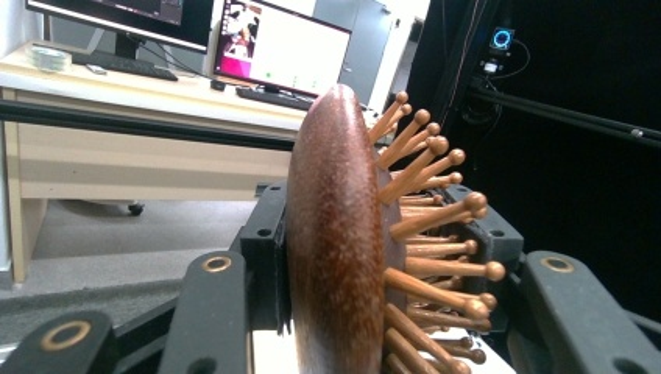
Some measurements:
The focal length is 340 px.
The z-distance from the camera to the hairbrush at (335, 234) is 0.065 m.
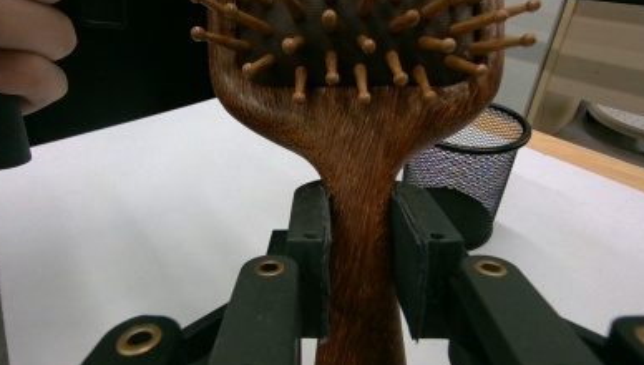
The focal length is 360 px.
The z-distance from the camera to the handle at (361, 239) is 0.088 m.
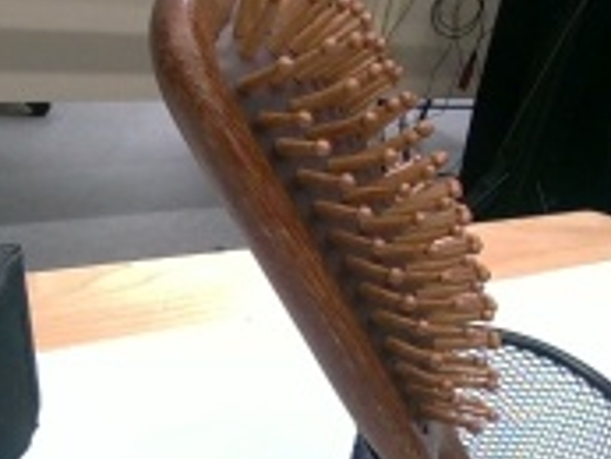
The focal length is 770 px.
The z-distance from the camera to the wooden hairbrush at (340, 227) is 0.148 m.
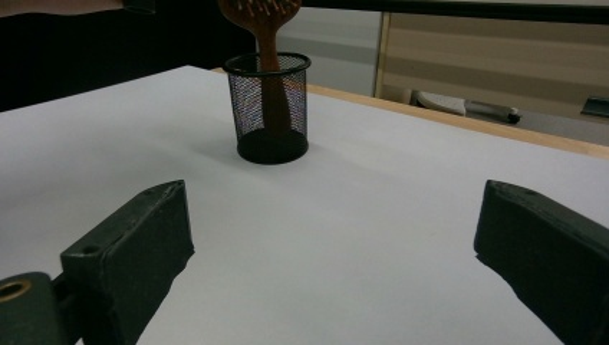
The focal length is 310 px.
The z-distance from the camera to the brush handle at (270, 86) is 0.292 m.
